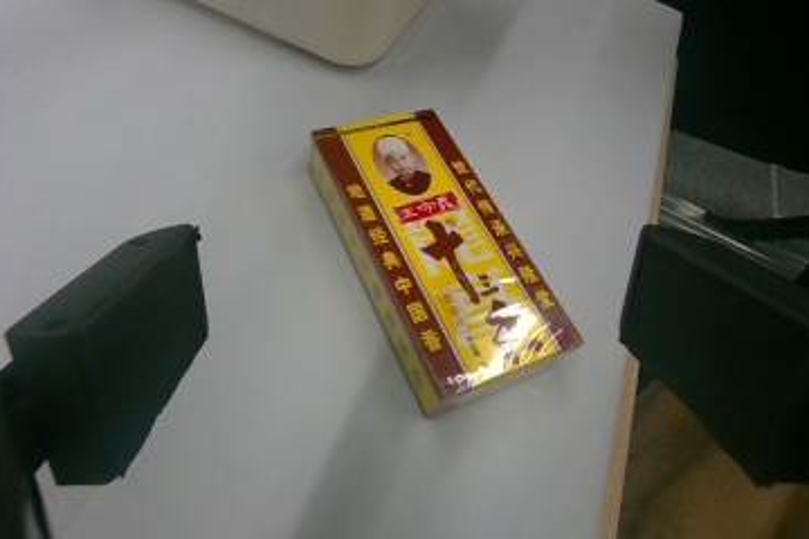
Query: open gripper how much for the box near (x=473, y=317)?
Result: 61 mm
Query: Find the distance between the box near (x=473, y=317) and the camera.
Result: 169 mm
